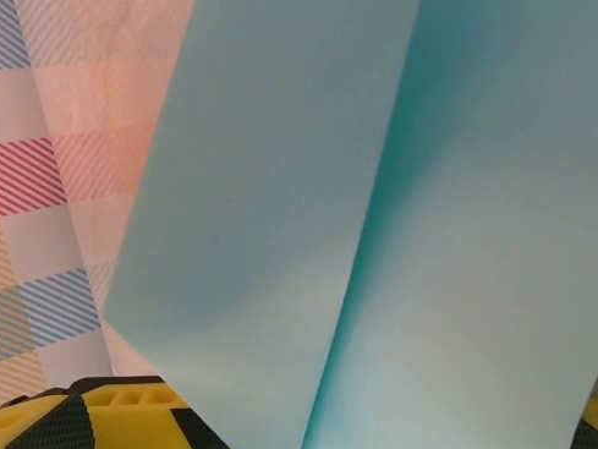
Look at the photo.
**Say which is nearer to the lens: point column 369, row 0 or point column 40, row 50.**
Point column 369, row 0 is in front.

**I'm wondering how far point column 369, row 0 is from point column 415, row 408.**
roughly 7.2 cm

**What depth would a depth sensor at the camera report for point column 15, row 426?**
Depth: 7.5 cm.

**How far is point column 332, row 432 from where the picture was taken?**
The depth is 9.5 cm.

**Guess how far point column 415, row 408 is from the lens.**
Looks like 8.8 cm.

